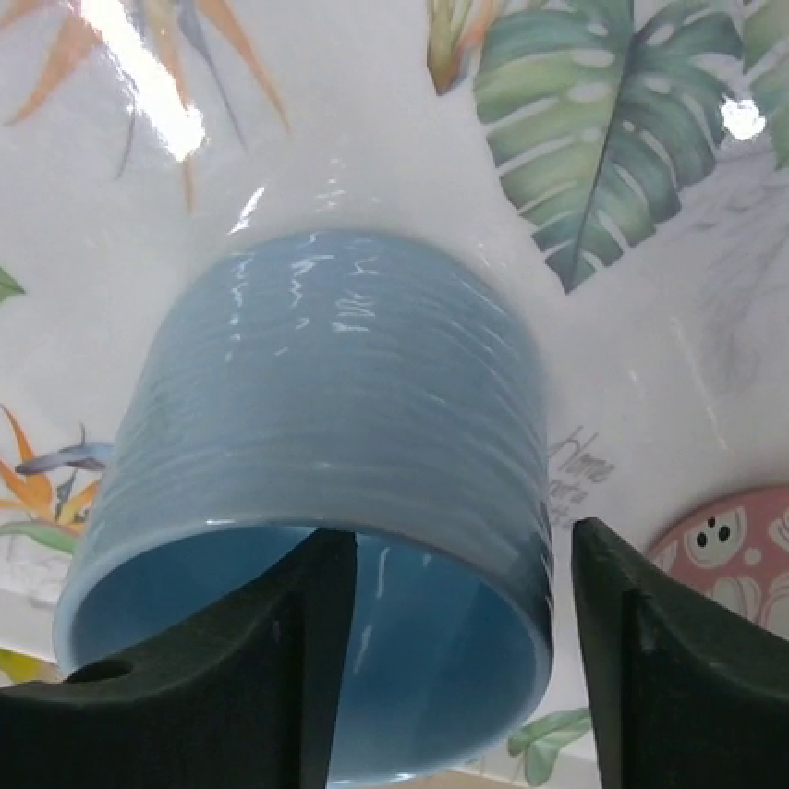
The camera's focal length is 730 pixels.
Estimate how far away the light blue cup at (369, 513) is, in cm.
14.2
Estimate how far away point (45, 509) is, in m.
0.23
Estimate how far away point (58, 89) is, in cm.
14.6
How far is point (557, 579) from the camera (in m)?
0.26
